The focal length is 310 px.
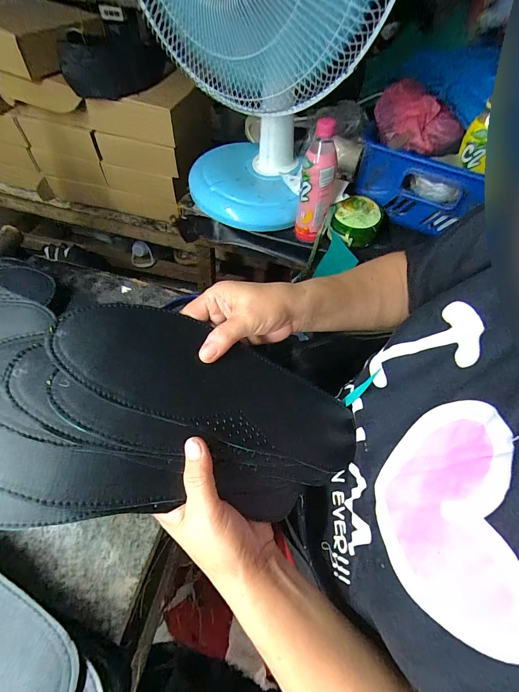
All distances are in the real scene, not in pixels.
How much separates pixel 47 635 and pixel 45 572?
7.1cm

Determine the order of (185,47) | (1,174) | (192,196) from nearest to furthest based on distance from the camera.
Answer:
(185,47) < (192,196) < (1,174)

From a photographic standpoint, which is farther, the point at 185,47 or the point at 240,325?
the point at 185,47

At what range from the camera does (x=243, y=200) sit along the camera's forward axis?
25.19 inches

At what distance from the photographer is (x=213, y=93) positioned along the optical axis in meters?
0.534

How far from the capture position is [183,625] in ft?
1.356

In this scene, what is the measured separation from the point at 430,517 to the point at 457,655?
61mm

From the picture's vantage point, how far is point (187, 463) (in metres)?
0.224

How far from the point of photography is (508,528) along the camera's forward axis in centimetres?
14.5

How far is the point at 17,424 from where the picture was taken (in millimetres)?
214

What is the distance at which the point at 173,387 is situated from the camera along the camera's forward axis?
249mm

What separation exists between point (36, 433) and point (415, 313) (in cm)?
29.6

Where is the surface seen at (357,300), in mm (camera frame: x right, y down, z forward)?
(108, -50, 341)

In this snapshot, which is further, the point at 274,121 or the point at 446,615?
the point at 274,121

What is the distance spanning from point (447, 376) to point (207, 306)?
19.8cm

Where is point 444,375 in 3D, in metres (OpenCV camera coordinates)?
(0.124, 0.019, 0.209)

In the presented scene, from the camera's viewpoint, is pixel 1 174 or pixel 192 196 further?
pixel 1 174

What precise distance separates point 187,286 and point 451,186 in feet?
2.865

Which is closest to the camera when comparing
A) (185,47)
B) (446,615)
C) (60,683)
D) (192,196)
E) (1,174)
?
(446,615)

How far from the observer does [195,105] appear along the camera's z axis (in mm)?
681

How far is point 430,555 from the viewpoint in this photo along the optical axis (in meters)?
0.173

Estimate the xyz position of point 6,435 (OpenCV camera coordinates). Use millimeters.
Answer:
(-174, 61, 211)

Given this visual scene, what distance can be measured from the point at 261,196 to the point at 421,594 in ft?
2.172
